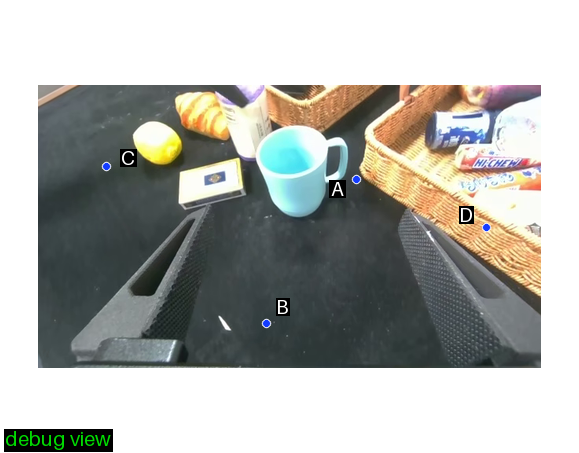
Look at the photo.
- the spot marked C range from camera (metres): 0.46
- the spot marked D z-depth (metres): 0.26
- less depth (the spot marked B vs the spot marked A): spot marked B
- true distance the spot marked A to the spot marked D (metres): 0.17
